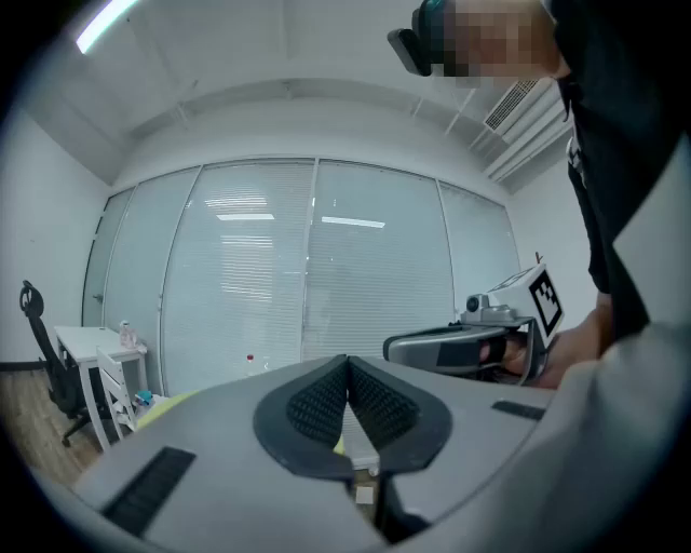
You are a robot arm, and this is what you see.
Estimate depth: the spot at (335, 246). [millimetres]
The depth is 1086 mm.
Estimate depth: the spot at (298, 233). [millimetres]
The depth is 1075 mm.
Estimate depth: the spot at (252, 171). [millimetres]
The depth is 1135 mm.
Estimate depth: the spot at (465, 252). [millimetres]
The depth is 1221 mm.
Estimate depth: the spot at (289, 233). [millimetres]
The depth is 1069 mm.
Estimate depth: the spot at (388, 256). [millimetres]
The depth is 1119 mm.
